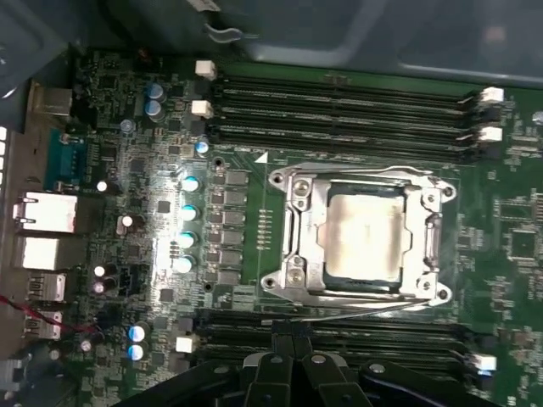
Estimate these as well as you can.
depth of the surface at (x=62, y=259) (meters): 0.154
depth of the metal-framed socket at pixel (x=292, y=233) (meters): 0.178
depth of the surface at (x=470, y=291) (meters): 0.185
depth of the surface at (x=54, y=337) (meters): 0.160
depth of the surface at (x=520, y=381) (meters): 0.184
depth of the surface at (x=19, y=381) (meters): 0.150
